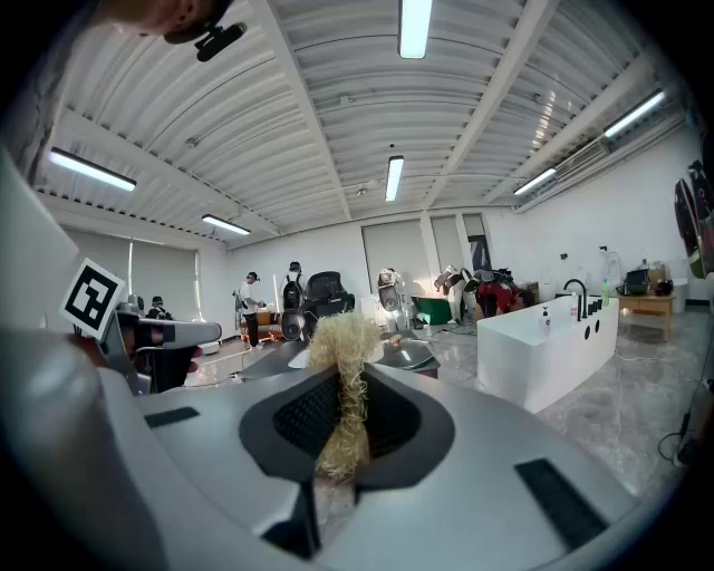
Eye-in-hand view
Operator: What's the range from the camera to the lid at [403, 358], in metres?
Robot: 0.564 metres
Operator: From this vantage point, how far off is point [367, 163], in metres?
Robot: 2.346 metres
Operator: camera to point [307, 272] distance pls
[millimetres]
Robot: 4243 millimetres
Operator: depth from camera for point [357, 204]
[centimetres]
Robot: 377.6 centimetres
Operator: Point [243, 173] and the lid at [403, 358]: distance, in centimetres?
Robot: 301.2 centimetres
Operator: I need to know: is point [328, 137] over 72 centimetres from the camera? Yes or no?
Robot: yes
